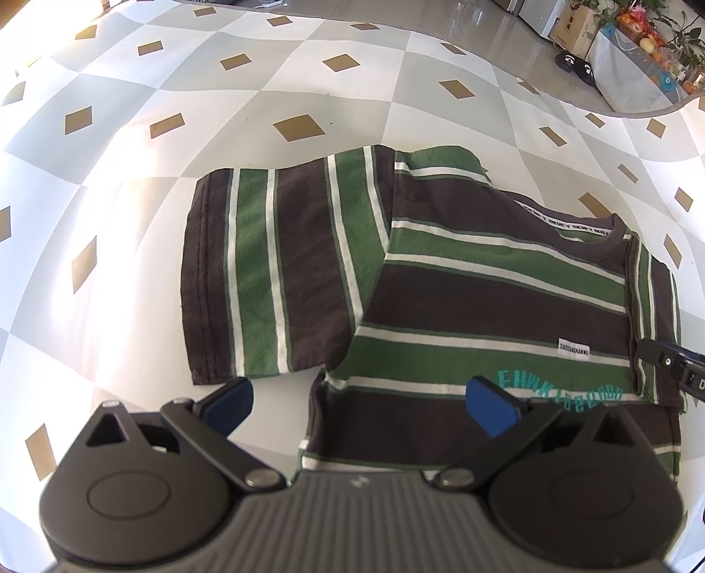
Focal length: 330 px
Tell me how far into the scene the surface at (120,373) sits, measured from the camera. 18.1cm
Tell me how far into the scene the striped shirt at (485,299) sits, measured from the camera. 21.8cm
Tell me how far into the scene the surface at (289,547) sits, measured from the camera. 4.2cm
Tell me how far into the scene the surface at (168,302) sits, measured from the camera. 20.2cm
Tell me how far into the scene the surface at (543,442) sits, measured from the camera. 7.7cm
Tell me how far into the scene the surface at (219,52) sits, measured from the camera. 38.6cm
